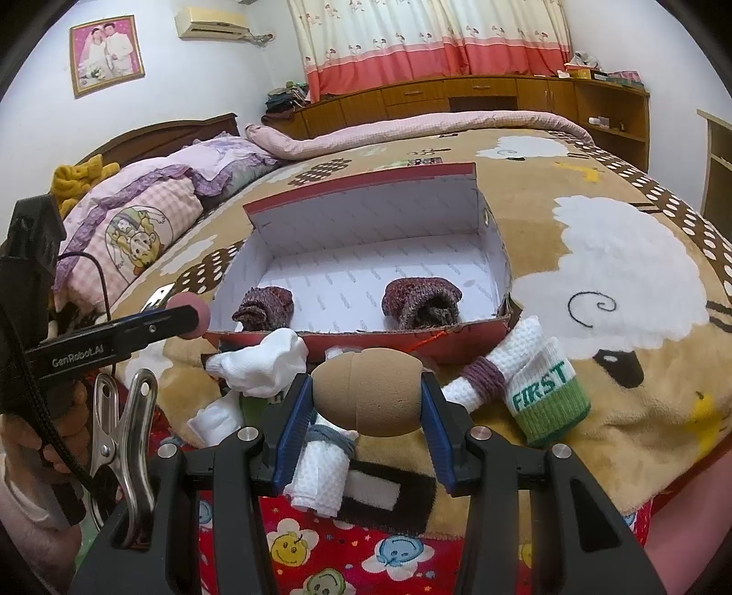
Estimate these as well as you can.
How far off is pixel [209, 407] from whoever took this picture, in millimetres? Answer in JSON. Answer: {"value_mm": 186}
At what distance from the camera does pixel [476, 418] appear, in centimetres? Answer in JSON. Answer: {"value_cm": 16.8}
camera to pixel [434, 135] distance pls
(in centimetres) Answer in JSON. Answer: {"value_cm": 98.4}
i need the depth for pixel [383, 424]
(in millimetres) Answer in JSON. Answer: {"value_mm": 103}
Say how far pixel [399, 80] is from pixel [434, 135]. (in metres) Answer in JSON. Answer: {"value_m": 1.654}
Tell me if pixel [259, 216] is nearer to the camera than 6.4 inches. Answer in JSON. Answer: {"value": false}
